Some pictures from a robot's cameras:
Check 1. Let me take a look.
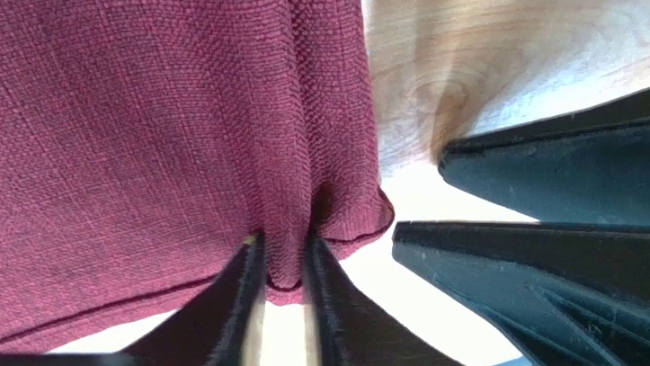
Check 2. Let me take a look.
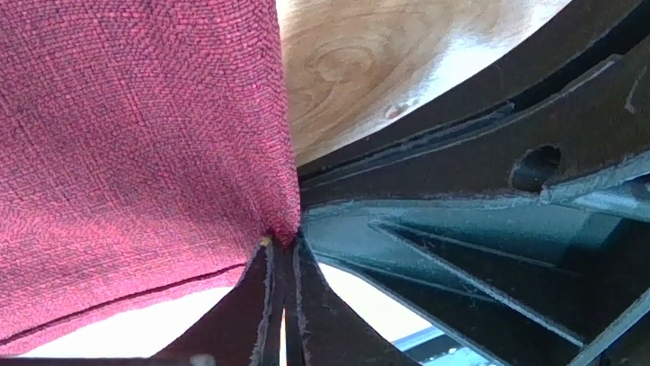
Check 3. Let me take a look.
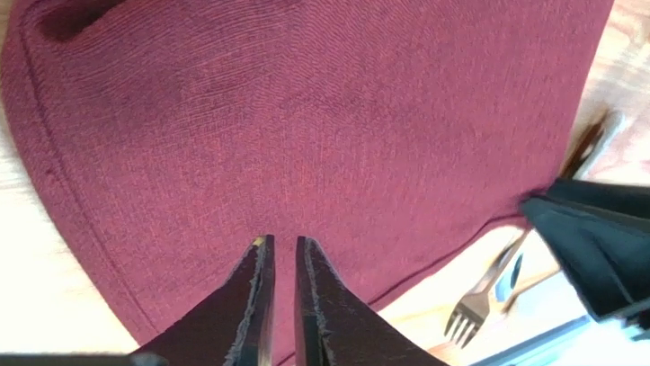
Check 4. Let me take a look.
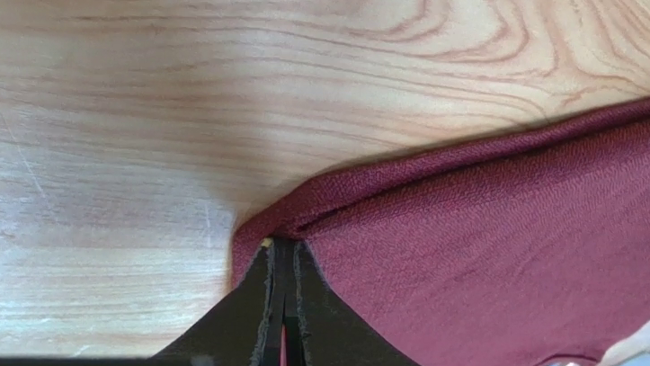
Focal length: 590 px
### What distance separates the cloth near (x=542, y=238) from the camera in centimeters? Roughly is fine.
Depth: 22 centimetres.

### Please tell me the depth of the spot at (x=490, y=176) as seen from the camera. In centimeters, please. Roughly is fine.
I'd estimate 17 centimetres.

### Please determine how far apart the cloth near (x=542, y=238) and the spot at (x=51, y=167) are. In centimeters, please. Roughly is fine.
Somewhere around 18 centimetres.

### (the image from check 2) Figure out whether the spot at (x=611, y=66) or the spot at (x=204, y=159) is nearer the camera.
The nearer one is the spot at (x=611, y=66).

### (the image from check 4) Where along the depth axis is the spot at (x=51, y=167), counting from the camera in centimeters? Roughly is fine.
It's about 11 centimetres away.

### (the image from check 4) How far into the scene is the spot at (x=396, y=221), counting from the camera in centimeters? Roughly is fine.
About 17 centimetres.

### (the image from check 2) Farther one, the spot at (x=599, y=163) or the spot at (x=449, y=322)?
The spot at (x=449, y=322) is further away.

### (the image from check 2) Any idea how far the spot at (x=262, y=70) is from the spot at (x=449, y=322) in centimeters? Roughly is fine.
Roughly 8 centimetres in a straight line.

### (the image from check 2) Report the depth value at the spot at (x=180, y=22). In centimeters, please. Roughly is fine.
I'd estimate 10 centimetres.

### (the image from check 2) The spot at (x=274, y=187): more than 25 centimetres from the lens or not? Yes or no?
no

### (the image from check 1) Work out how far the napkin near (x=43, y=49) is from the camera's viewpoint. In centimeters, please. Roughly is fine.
Somewhere near 10 centimetres.

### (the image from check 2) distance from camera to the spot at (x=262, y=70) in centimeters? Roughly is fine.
Roughly 11 centimetres.

